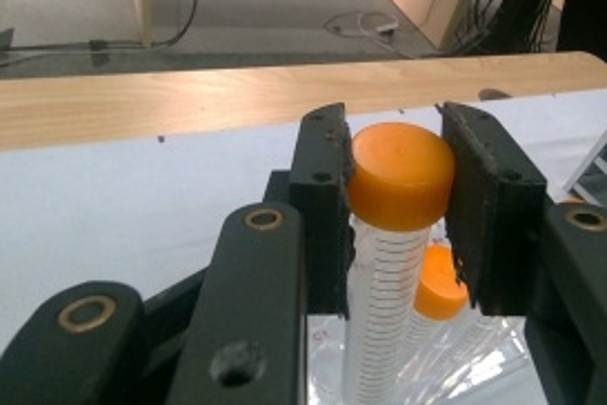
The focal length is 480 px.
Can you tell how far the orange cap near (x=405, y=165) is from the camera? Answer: 96 mm.
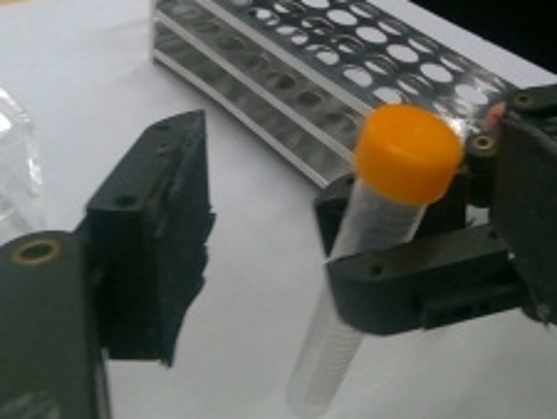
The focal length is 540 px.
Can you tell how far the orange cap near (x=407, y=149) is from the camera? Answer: 107 mm.
